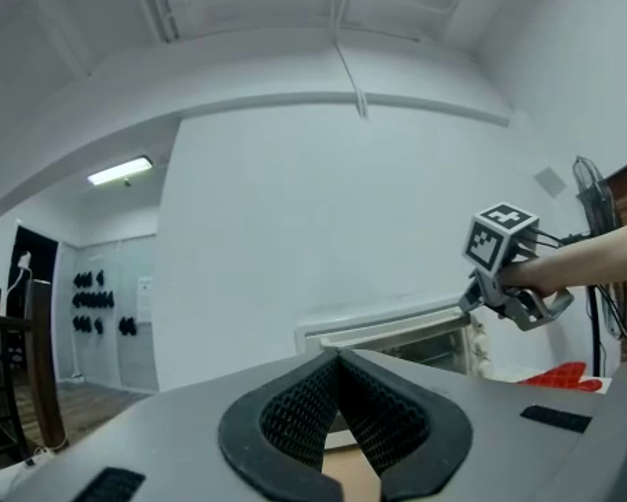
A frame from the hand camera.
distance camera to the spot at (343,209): 84.1 cm
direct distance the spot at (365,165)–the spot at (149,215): 320.8 cm
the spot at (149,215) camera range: 266.2 cm
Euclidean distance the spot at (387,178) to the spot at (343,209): 27.2 cm
